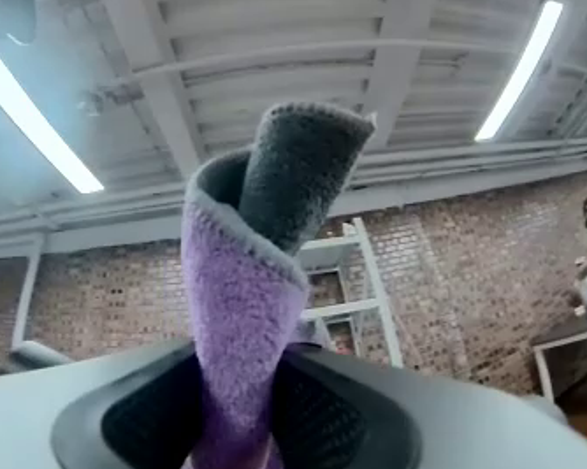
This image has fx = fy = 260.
what depth is the point at [275, 43] at
Give it in feet. The point at [275, 43] sits about 5.0 ft away.
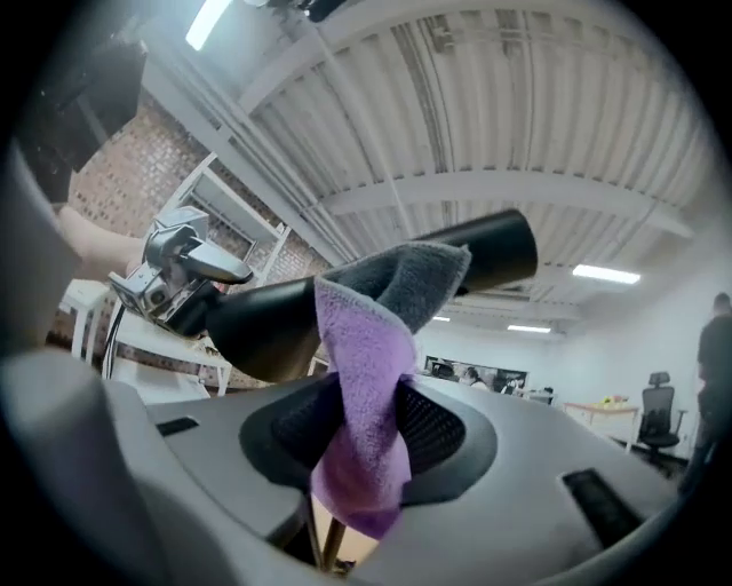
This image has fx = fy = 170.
what depth is the point at [459, 327] at
Give it in feet. The point at [459, 327] sits about 14.9 ft away.
